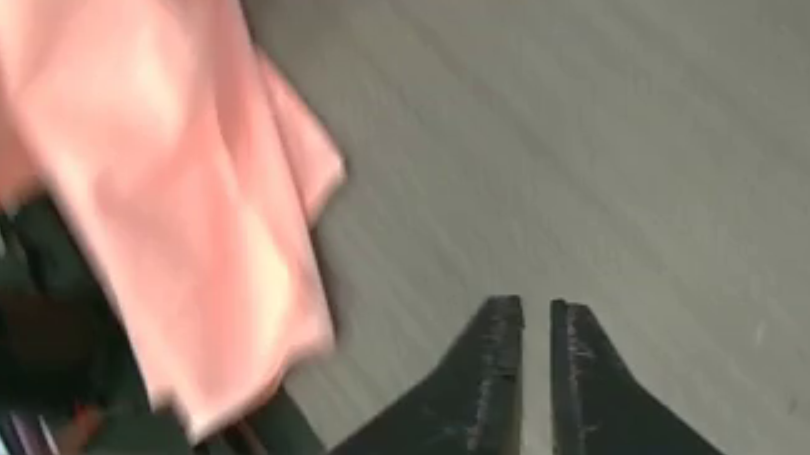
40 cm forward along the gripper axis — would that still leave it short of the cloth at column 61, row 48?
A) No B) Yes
A)
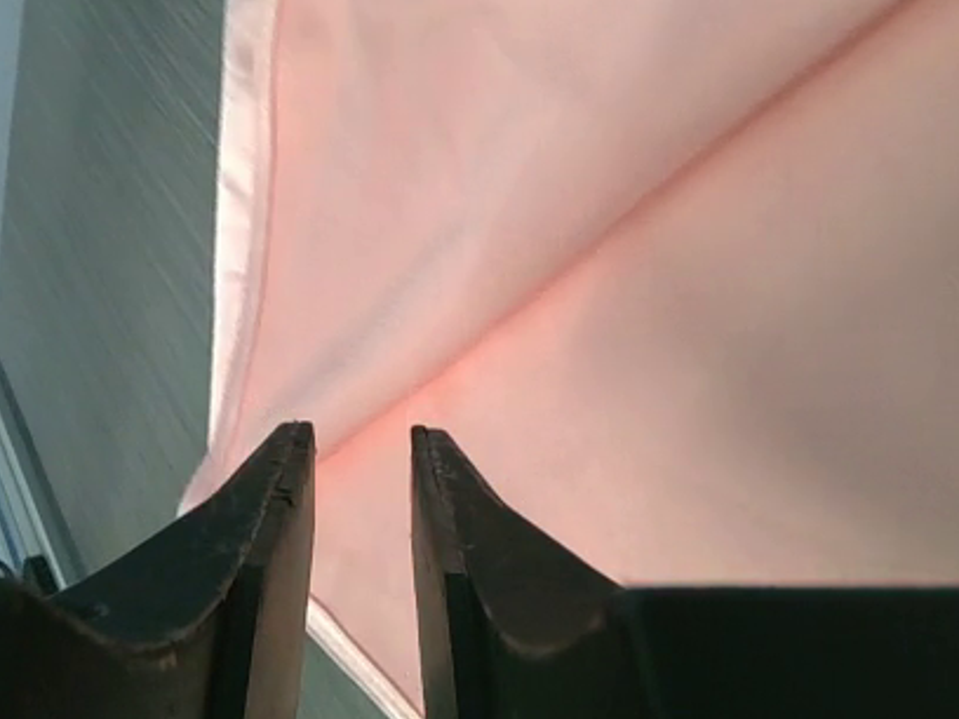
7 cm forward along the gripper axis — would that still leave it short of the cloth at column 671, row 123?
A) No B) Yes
A)
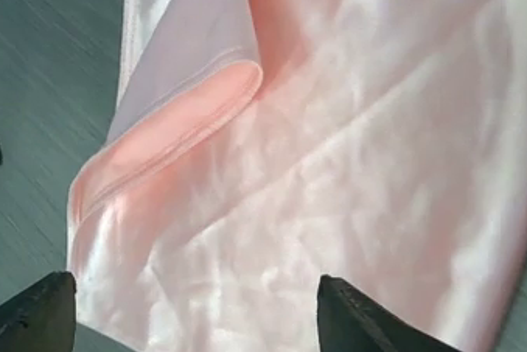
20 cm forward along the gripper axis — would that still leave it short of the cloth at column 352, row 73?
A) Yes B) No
B)
